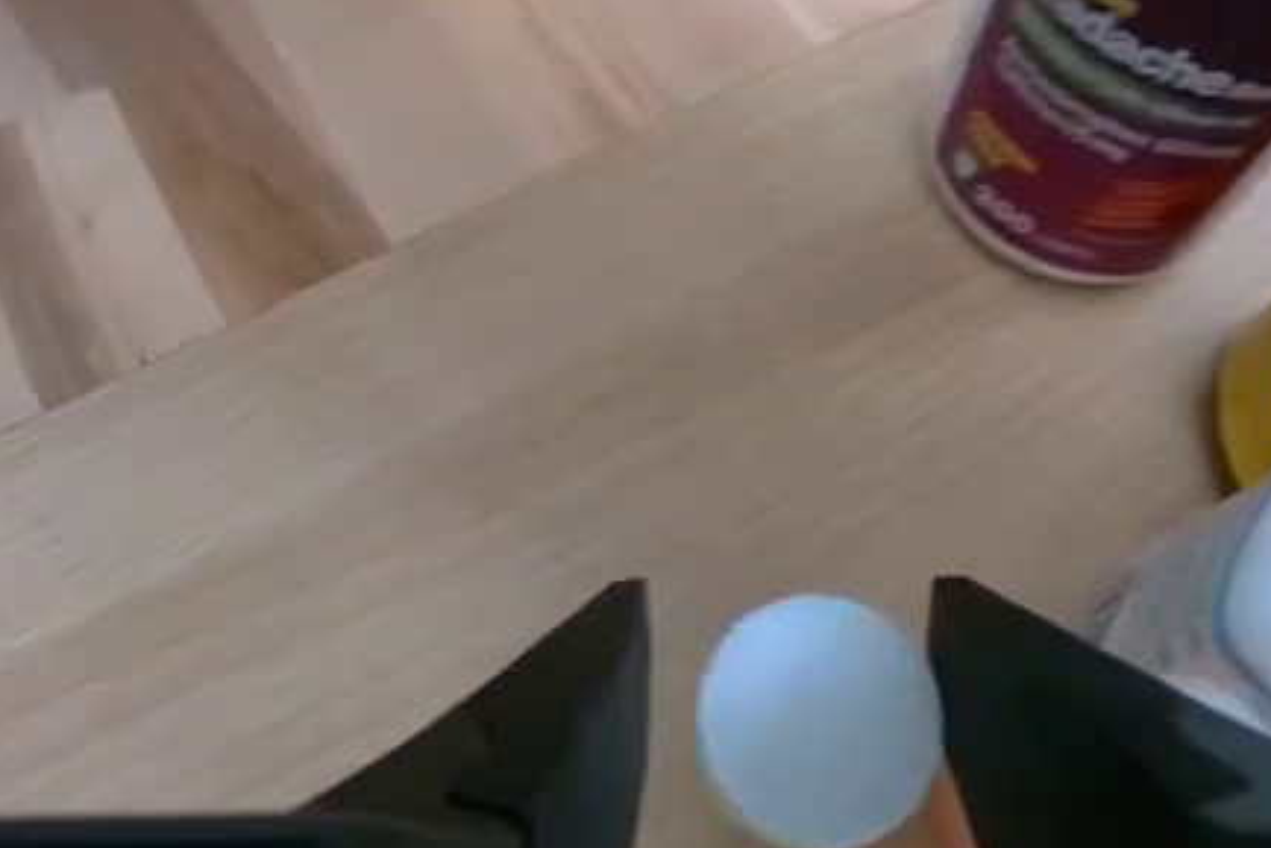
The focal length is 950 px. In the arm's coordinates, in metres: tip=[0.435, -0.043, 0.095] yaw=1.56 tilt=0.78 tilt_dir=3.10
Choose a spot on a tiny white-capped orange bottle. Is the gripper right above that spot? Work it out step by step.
Tiny white-capped orange bottle: at (817, 723)
Going straight down, the gripper lands at: (806, 616)
Offset right in the image ~ -0.001 m
Offset up in the image ~ -0.013 m
Image right, in the arm's axes = (cos(yaw), sin(yaw)) = (cos(1.56), sin(1.56)) = (0.011, 1.000)
Image up, in the arm's axes = (-sin(yaw), cos(yaw)) = (-1.000, 0.011)
Move = offset right * image right + offset up * image up = -0.001 * (0.011, 1.000) + (-0.013) * (-1.000, 0.011) = (0.013, -0.001) m
Target = tip + move = (0.435, -0.043) + (0.013, -0.001) = (0.448, -0.044) m
Length of the move = sqrt(0.013**2 + (-0.001)**2) = 0.013 m
Lined up (within 0.02 m)? 0.013 < 0.02, so yes
